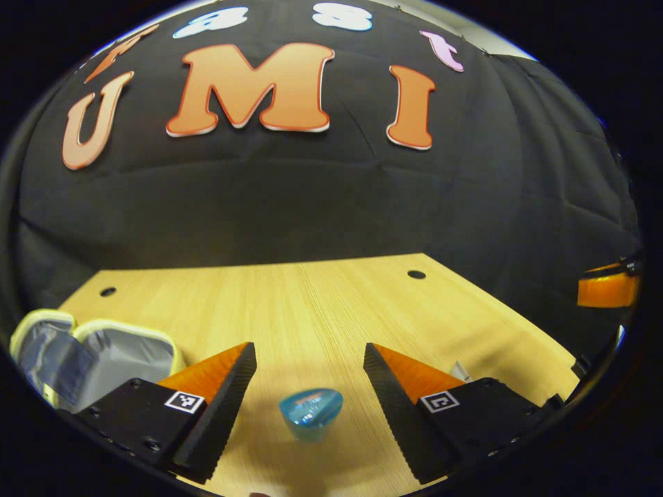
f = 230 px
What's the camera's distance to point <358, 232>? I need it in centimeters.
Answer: Approx. 57.5 centimeters
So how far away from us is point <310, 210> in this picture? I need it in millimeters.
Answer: Approx. 509 millimeters
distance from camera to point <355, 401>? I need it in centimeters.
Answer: Approx. 19.8 centimeters
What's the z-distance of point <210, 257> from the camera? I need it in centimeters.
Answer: Approx. 50.4 centimeters
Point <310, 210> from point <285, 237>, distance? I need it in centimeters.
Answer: Approx. 9.6 centimeters
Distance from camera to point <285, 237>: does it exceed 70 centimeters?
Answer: No
